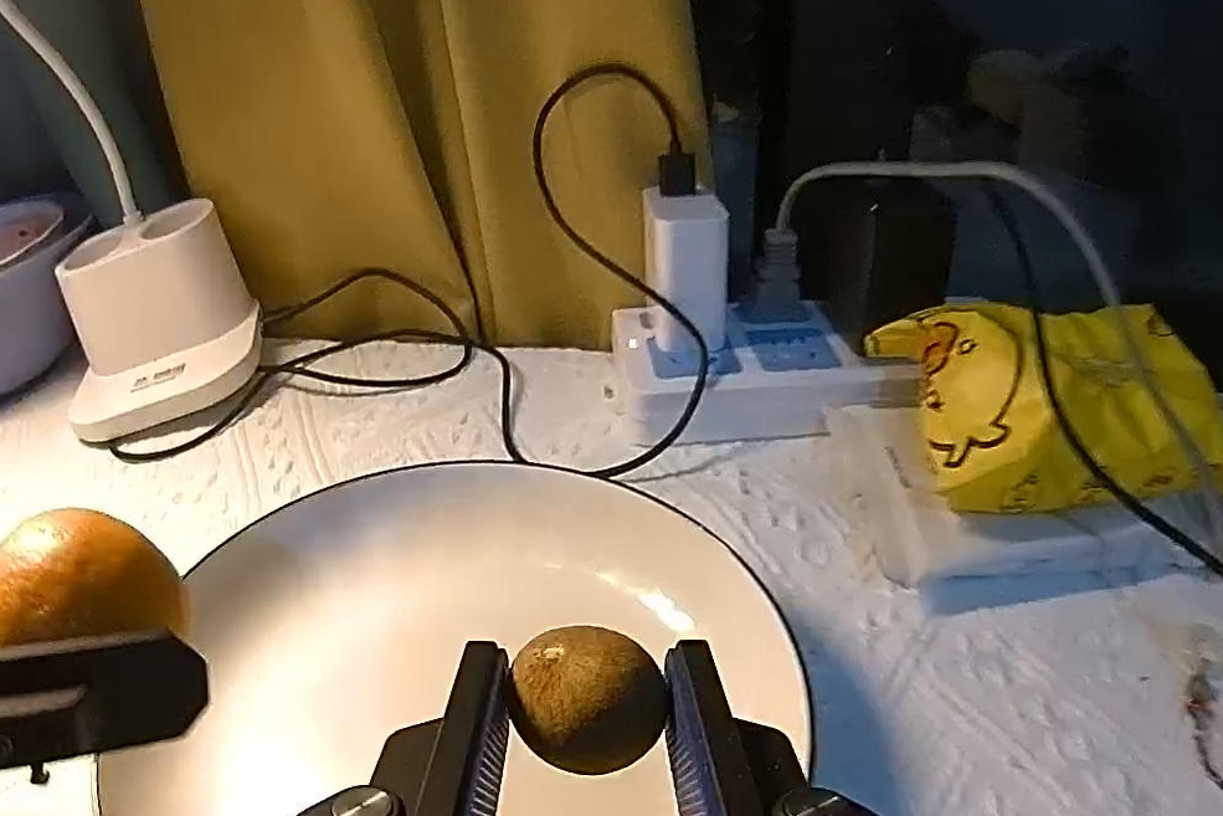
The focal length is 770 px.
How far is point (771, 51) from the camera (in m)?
0.32
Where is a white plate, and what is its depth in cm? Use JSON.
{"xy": [334, 616], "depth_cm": 21.8}
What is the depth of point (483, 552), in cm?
23.2
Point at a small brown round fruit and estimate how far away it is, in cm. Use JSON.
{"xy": [590, 701], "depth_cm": 10.7}
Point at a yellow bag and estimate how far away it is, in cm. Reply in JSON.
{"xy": [997, 448], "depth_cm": 21.2}
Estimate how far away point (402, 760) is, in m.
0.09
